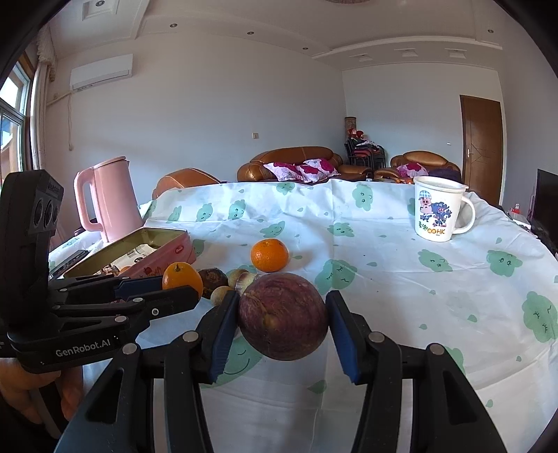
[request] Compared with the pink kettle, which side edge of the frame is the printed white mug farther from, left or right?
(A) right (B) left
[reply] B
[request] For an observer way out past the pink kettle and the large round purple-brown passion fruit at (281,310), facing the camera, which would be the foreground object, the pink kettle or the large round purple-brown passion fruit at (281,310)?
(A) the large round purple-brown passion fruit (B) the pink kettle
[reply] B
[request] Were both items moved onto the same ray from the camera without changing their distances, which would be the occluder, the printed white mug or the pink kettle?
(A) the pink kettle (B) the printed white mug
[reply] B
[request] A laser rangefinder at the camera fires one pulse that strikes both the large round purple-brown passion fruit at (281,310) and the dark brown round fruit at (213,277). Does the reflection off the large round purple-brown passion fruit at (281,310) come back earlier?
(A) yes (B) no
[reply] A
[request] If y coordinates were measured upward from the bottom edge of the photo, which of the printed white mug or the dark brown round fruit at (213,277) would have the larger y?
(A) the printed white mug (B) the dark brown round fruit
[reply] A
[request] Which horizontal direction in the image must a gripper holding the large round purple-brown passion fruit at (281,310) go to deliver it to the printed white mug, right or left?
(A) left (B) right
[reply] B
